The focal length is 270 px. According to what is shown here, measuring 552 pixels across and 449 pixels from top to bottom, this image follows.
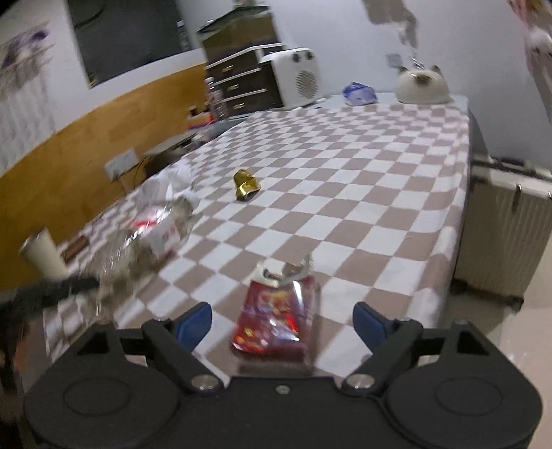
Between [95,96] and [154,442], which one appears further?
[95,96]

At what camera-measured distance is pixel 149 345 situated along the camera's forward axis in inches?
2.96

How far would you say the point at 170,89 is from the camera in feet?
4.008

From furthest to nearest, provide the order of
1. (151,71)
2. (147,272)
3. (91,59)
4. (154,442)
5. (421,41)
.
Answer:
(151,71)
(91,59)
(421,41)
(147,272)
(154,442)

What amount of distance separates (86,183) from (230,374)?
3.986 feet

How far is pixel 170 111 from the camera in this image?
1254mm

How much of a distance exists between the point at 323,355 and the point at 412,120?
562mm

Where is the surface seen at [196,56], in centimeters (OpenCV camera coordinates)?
(-46.8, -98.6, 127.8)

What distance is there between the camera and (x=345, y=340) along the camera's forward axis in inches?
6.94

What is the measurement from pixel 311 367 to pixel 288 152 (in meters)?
0.449

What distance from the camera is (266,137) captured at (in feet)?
2.270

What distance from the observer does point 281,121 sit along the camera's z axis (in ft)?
2.644

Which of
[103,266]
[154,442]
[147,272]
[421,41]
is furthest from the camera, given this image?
[421,41]

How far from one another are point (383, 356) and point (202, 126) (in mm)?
1382

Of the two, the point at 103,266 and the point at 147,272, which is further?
the point at 147,272

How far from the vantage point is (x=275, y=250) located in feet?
0.944

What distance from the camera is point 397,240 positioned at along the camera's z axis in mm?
242

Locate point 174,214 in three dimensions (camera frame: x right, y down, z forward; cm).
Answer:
(-14.0, -1.5, 34.8)

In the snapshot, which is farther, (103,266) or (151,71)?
(151,71)

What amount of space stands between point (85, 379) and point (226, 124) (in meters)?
1.192

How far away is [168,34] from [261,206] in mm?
1485

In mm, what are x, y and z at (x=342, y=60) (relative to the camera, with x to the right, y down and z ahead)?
(264, -680, 919)

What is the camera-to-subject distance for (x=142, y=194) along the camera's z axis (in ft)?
1.491
